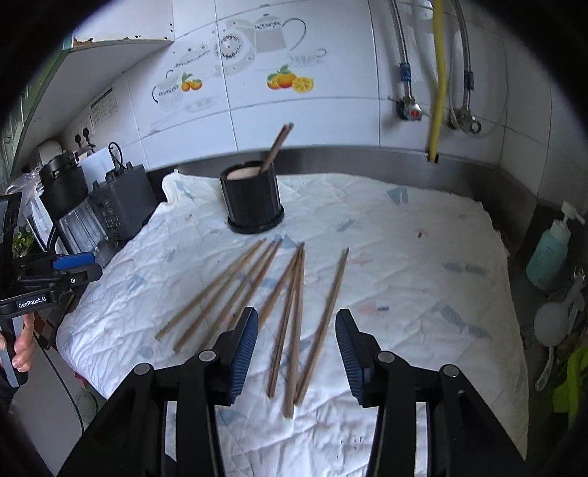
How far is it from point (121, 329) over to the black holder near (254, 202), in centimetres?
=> 30.6 centimetres
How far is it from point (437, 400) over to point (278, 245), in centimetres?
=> 33.0 centimetres
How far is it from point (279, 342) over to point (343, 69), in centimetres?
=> 48.6 centimetres
